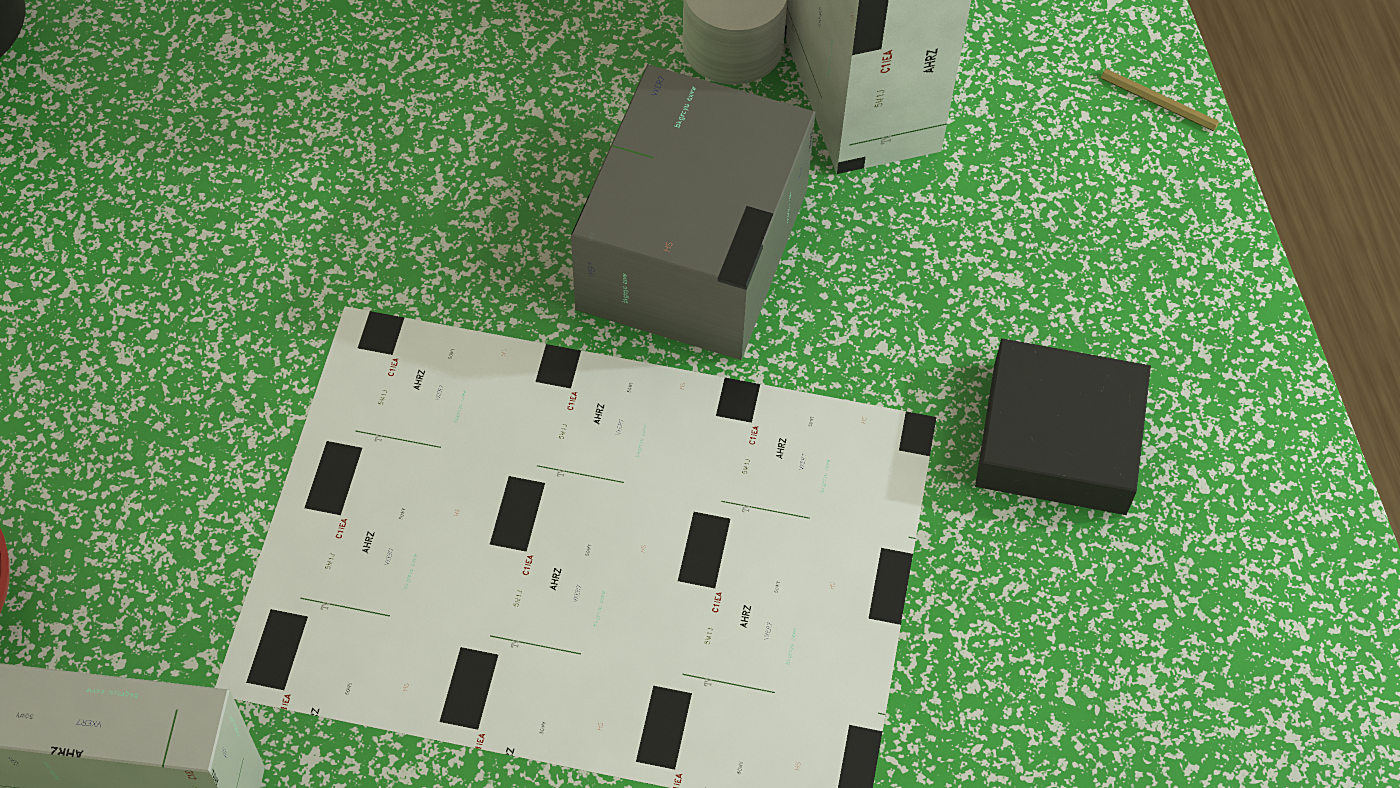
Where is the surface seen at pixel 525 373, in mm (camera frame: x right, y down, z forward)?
(-85, -10, 1047)

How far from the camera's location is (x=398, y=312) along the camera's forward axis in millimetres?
1063

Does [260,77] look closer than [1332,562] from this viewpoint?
No

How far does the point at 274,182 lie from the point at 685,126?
0.725 feet

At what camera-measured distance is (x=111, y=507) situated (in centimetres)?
100.6

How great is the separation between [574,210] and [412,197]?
3.28 inches

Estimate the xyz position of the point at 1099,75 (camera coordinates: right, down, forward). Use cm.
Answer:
(21.3, -17.0, 114.5)

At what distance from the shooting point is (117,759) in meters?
0.849

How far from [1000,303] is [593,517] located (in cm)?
23.4

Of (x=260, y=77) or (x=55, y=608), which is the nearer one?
(x=55, y=608)

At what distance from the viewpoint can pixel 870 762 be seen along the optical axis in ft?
3.120

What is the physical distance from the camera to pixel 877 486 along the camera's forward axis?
1.020 m

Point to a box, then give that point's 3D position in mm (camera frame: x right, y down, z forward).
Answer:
(692, 211), at (-4, -86, 1014)

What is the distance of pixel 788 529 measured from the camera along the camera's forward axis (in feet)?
3.305

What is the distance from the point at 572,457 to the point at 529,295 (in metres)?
0.095

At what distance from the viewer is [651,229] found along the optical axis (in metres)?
1.008

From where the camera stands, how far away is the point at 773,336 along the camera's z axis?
3.478 feet

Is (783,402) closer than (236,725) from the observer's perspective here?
No
